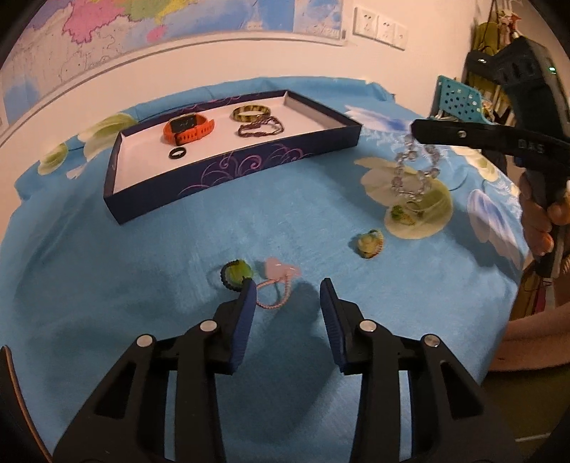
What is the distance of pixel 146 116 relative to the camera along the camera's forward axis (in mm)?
292

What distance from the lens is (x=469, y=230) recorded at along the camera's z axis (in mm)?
174

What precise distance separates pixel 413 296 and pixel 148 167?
0.944 feet

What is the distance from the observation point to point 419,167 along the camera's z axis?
24.5 cm

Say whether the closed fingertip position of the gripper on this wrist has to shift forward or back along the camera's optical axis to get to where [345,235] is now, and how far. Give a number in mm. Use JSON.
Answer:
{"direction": "forward", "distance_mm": 33}

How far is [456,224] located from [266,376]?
0.221 metres

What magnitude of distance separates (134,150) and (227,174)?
17.3cm

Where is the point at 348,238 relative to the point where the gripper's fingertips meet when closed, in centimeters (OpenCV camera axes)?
(4.7, -2.8, 3.2)

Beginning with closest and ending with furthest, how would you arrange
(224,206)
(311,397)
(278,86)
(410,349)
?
(410,349)
(311,397)
(224,206)
(278,86)

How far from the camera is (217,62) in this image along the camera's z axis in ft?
1.013

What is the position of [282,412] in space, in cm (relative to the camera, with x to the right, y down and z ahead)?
(-0.2, 9.2, 8.2)

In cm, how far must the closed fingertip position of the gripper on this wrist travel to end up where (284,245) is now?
3.4

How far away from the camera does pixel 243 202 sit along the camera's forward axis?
0.181m

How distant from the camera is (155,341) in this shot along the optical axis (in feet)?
0.212

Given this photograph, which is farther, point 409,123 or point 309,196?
point 409,123

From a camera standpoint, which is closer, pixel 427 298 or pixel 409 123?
pixel 427 298

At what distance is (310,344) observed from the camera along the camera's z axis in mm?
109

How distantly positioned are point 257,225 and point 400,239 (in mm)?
116

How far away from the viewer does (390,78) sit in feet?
1.727

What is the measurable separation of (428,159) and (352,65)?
1.238ft

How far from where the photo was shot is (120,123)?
10.61 inches

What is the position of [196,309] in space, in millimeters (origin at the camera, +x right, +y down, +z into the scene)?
(-54, 48, 117)

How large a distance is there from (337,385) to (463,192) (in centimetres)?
27.9

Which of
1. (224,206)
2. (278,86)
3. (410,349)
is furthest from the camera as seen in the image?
(278,86)

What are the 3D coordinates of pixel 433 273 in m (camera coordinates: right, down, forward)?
(0.115, 0.035, 0.142)

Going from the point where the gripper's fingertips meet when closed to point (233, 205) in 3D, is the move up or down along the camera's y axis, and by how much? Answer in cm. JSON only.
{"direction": "up", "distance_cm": 5.5}
